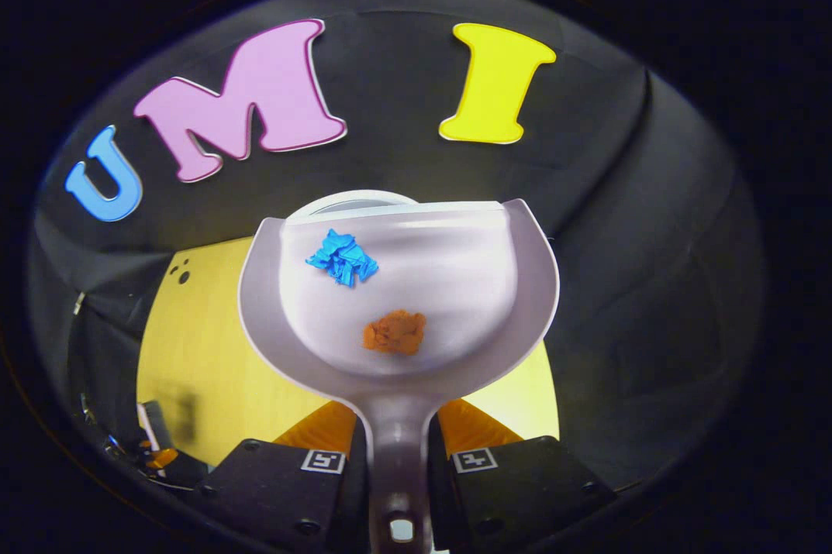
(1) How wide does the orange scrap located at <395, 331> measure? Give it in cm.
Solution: 3.6 centimeters
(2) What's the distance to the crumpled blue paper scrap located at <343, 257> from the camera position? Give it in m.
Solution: 0.165 meters
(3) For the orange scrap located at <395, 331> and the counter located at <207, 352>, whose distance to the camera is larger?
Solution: the counter
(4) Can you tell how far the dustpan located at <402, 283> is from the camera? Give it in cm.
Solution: 16.3 centimeters
